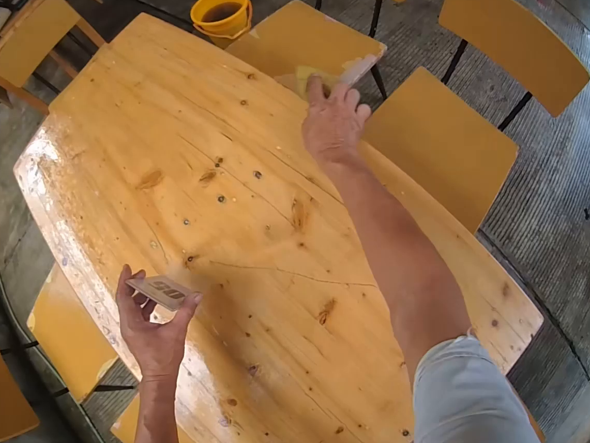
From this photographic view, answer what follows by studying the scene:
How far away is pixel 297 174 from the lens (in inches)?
20.84

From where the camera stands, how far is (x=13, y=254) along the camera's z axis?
1.461m

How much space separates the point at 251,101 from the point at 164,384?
0.499 meters

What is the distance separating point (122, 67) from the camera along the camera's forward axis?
64.3 centimetres

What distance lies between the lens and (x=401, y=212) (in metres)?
0.366

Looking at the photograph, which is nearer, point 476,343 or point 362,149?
point 476,343

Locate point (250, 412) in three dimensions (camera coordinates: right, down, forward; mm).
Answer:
(-64, 315, 454)

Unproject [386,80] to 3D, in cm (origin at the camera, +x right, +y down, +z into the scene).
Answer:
(44.4, -65.1, 134.3)

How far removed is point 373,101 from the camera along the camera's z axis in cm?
135.4

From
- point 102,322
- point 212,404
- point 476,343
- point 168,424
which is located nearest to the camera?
point 476,343

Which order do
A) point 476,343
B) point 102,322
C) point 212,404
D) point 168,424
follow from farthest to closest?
point 102,322, point 212,404, point 168,424, point 476,343

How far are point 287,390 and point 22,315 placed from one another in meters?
1.929

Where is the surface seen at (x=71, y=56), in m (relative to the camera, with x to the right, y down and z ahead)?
(-1.300, -1.035, 1.383)

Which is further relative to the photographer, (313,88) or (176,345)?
(313,88)

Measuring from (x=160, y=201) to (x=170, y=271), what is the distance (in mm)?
133

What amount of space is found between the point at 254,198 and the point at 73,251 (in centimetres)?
40.6

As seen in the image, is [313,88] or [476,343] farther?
[313,88]

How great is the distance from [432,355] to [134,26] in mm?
946

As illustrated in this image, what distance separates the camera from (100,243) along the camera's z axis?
546 millimetres

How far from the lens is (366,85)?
4.355 ft

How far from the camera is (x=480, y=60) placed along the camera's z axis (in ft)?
4.294

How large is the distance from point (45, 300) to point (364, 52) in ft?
4.726

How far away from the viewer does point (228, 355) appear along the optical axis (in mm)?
480
